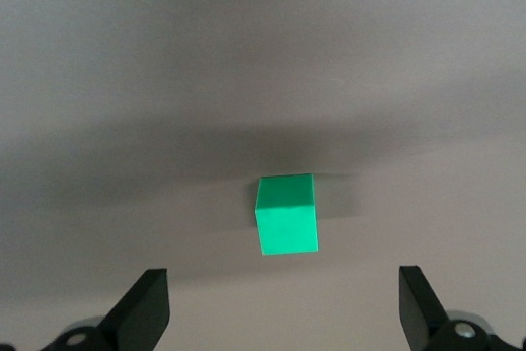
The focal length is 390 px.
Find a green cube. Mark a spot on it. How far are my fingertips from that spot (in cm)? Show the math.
Where the fingertips would meet: pixel (284, 274), depth ≈ 16.4 cm
Green cube: pixel (286, 211), depth ≈ 23.2 cm
Forward = object depth - fingertip depth = 23.2 - 16.4 = 6.8 cm
Right of the fingertips ≈ -0.4 cm
Down from the fingertips ≈ -1.2 cm
Total distance = sqrt(forward^2 + right^2 + down^2) = sqrt(6.8^2 + (-0.4)^2 + (-1.2)^2) = 6.9 cm
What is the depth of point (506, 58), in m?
0.228
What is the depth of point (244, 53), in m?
0.224
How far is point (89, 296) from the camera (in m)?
0.314
